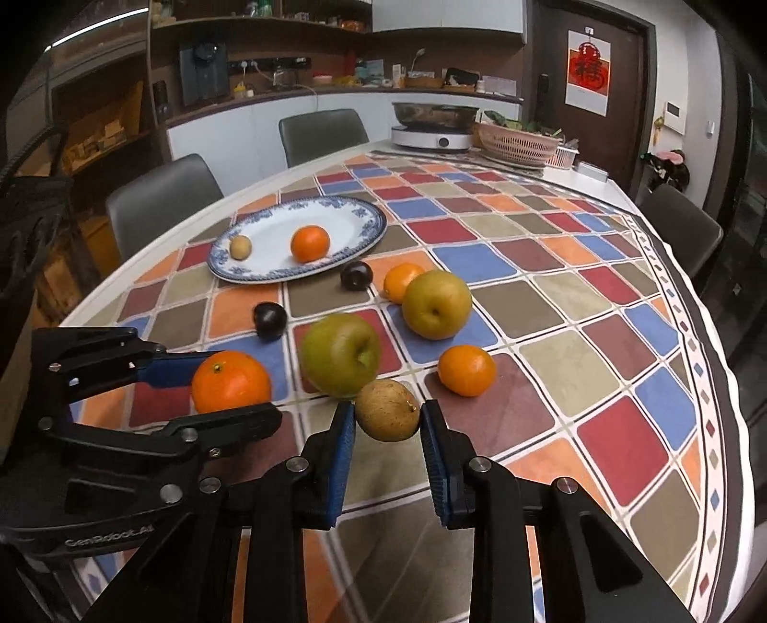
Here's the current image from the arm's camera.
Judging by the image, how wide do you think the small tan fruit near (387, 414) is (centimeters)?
2.6
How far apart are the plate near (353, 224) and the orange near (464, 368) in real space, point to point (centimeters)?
25.0
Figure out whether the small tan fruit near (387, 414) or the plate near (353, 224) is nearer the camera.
small tan fruit
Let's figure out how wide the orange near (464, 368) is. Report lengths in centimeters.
3.5
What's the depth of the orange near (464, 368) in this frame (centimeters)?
16.5
